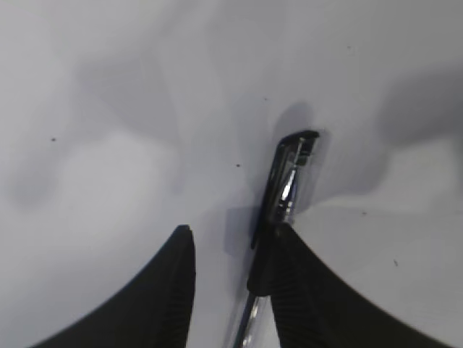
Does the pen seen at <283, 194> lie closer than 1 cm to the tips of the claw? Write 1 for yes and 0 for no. 0
